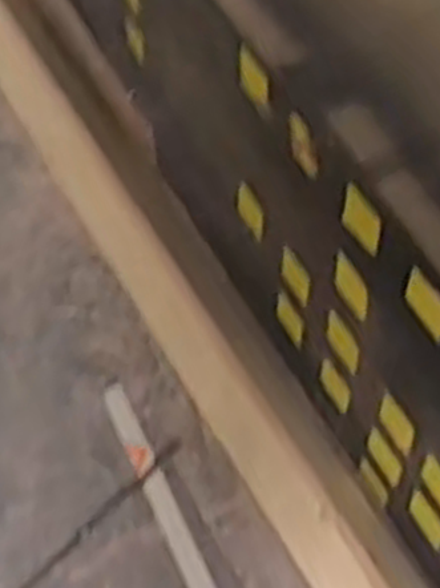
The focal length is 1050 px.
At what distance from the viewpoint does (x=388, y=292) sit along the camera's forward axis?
117.4 cm

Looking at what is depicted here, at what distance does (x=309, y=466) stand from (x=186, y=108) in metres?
0.541

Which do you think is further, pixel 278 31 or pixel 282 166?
pixel 282 166

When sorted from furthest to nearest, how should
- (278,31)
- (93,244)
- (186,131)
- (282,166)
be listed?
(93,244) → (186,131) → (282,166) → (278,31)

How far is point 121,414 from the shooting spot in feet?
5.308

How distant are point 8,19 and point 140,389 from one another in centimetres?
78.1

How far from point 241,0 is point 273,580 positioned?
2.809ft

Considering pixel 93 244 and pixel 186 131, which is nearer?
pixel 186 131

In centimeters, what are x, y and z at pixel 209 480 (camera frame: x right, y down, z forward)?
(-1.6, 27.0, 158.6)

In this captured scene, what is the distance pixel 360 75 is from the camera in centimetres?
92.3

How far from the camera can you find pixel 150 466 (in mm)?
1581

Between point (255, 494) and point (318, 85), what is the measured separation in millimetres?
775

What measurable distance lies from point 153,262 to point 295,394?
12.31 inches

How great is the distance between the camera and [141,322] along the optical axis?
170.8 cm

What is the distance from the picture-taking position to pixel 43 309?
1.680m

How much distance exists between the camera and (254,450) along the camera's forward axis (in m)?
1.550

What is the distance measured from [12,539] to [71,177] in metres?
0.631

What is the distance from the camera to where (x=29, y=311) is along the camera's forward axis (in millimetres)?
1676

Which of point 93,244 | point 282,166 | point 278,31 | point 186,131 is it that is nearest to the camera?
point 278,31

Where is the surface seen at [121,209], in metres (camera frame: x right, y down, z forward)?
(-0.163, -0.140, 1.733)

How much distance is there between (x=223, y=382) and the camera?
5.303 feet

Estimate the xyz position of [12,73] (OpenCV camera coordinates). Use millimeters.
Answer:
(-389, -412, 1928)

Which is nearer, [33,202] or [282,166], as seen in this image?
[282,166]
